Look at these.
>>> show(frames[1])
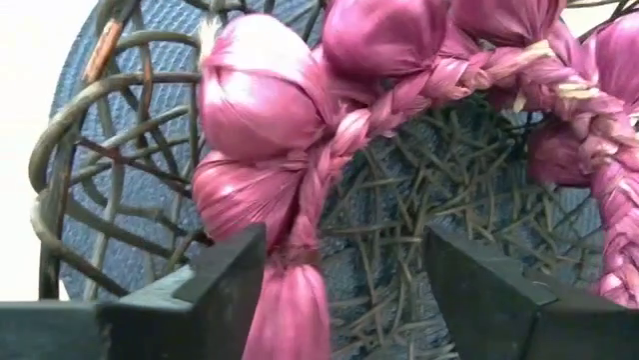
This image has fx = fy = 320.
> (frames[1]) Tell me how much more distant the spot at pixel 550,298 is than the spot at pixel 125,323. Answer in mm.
20mm, approximately.
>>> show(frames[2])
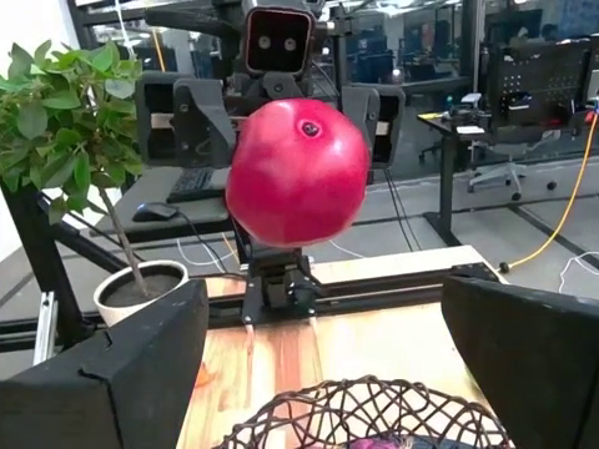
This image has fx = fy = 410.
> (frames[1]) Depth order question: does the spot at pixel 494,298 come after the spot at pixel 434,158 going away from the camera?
no
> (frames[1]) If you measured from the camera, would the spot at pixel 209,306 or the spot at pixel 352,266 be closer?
The spot at pixel 209,306 is closest.
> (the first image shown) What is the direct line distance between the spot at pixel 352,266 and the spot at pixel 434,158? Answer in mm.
84mm or so.
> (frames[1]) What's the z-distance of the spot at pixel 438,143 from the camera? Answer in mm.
Around 205mm.
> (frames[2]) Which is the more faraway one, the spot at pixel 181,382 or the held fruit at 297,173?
The more distant is the held fruit at 297,173.
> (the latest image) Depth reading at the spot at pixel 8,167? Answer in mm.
Estimated at 432mm.
